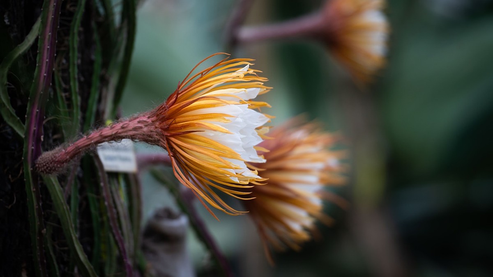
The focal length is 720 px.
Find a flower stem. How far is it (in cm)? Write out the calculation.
Location: (99, 136)
Endpoints: (36, 164), (155, 124)
Apparent span = √((155 - 36)² + (164 - 124)²) = 126 px
Real span ≈ 12.4 cm
Distance from the camera = focal length × real span / apparent span = 720 × 12.4 / 126 = 70.9 cm
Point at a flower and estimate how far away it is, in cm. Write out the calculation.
Location: (195, 132)
Endpoints: (36, 163), (268, 118)
Apparent span = √((268 - 36)² + (163 - 118)²) = 236 px
Real span ≈ 23.0 cm
Distance from the camera = focal length × real span / apparent span = 720 × 23.0 / 236 = 70.2 cm
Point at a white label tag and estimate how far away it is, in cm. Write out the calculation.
Location: (118, 156)
Endpoints: (97, 148), (136, 163)
Apparent span = √((136 - 97)² + (163 - 148)²) = 42 px
Real span ≈ 5.0 cm
Distance from the camera = focal length × real span / apparent span = 720 × 5.0 / 42 = 85.7 cm
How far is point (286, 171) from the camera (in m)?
0.88
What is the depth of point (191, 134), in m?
0.69
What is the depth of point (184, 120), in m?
0.69
